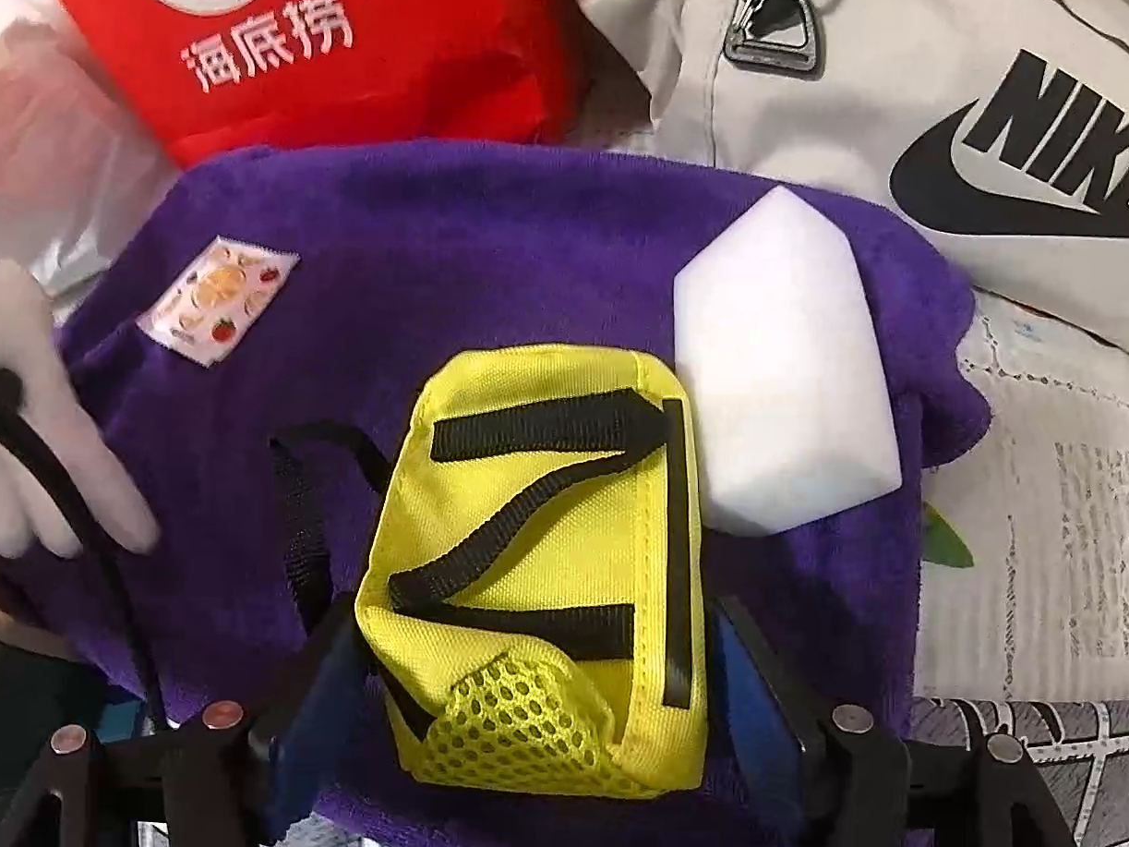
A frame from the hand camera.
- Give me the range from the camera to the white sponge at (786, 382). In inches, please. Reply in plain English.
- The distance between the camera and the white sponge at (786, 382) comes out to 4.5 inches.
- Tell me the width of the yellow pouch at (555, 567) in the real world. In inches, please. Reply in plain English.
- The yellow pouch at (555, 567) is roughly 2.7 inches across.
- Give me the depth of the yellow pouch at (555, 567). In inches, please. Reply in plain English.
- Seen from the camera, the yellow pouch at (555, 567) lies at a depth of 4.5 inches.
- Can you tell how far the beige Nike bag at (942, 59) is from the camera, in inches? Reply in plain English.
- The z-distance from the camera to the beige Nike bag at (942, 59) is 4.2 inches.
